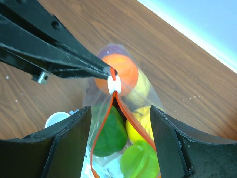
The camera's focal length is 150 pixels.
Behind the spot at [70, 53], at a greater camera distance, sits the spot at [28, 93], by 11.4 inches.
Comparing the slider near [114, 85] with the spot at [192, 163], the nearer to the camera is the spot at [192, 163].
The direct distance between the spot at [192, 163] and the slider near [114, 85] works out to 4.4 inches.
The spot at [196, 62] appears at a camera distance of 16.6 inches.
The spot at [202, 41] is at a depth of 17.0 inches.
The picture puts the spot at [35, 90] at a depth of 17.4 inches.
